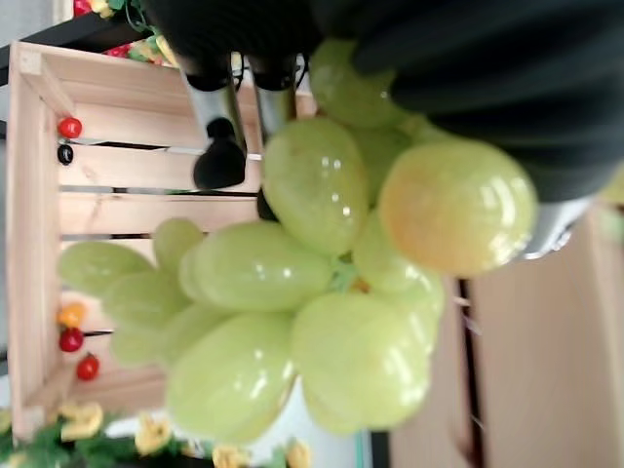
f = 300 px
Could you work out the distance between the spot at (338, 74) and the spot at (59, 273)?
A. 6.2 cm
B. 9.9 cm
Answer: B
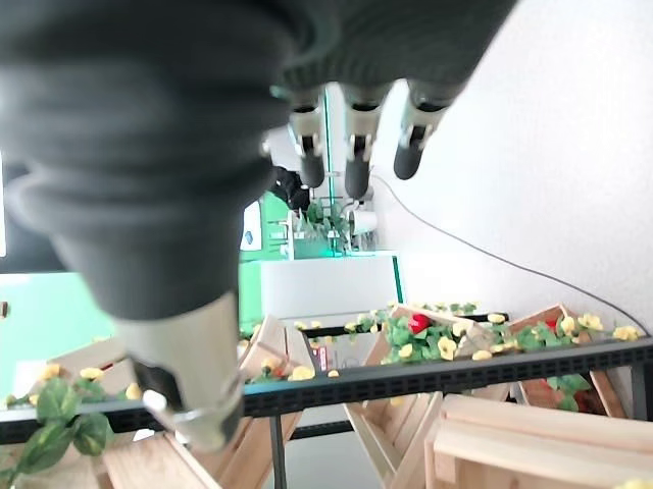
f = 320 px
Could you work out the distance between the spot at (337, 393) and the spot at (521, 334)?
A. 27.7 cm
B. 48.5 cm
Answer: B
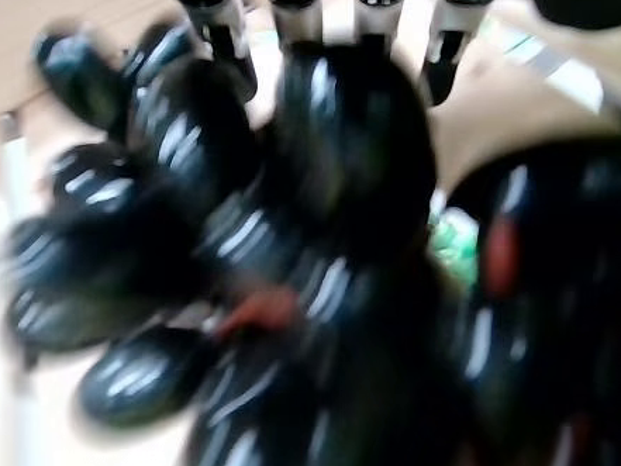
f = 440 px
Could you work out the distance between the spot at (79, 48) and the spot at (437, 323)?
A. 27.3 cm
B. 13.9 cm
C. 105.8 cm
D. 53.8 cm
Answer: B
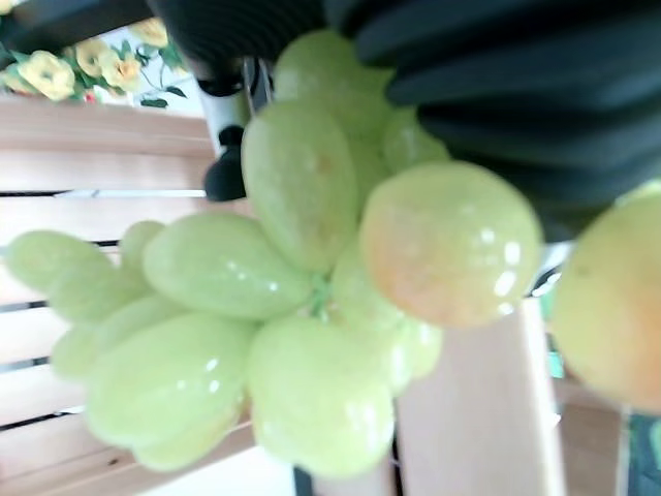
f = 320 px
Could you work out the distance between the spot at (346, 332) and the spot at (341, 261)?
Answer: 1.5 cm
